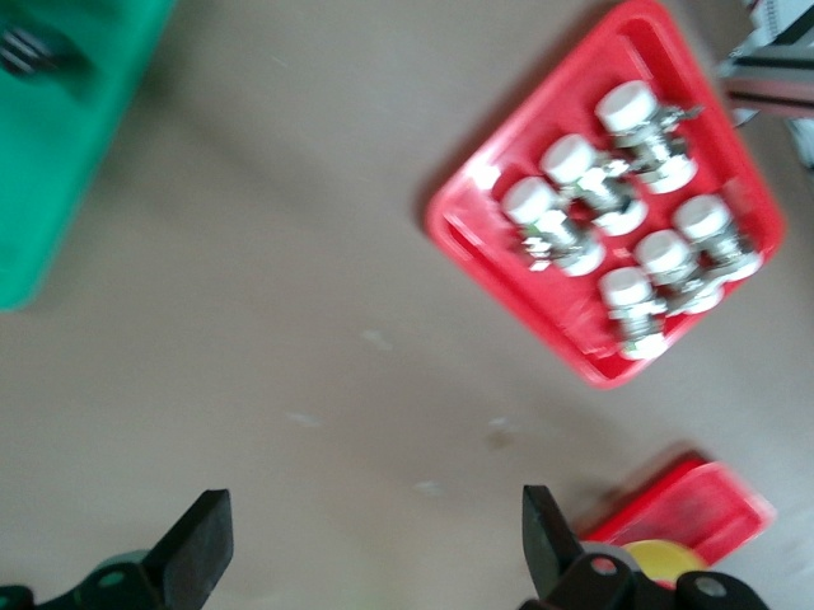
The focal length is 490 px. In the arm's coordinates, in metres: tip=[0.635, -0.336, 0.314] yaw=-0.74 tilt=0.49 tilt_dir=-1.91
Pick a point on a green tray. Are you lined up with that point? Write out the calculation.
Green tray: pixel (60, 120)
Where the gripper would land: (324, 201)
Offset right in the picture ~ -0.185 m
Offset up in the picture ~ 0.079 m
Picture right, in the arm's axes = (cos(yaw), sin(yaw)) = (cos(-0.74), sin(-0.74)) = (0.738, -0.674)
Picture up, in the arm's axes = (-sin(yaw), cos(yaw)) = (0.674, 0.738)
Move = offset right * picture right + offset up * picture up = -0.185 * (0.738, -0.674) + 0.079 * (0.674, 0.738) = (-0.083, 0.183) m
Target = tip + move = (0.635, -0.336) + (-0.083, 0.183) = (0.552, -0.153) m
Length of the move = sqrt((-0.083)**2 + 0.183**2) = 0.201 m
Lined up (within 0.02 m)? 0.201 >= 0.02, so no
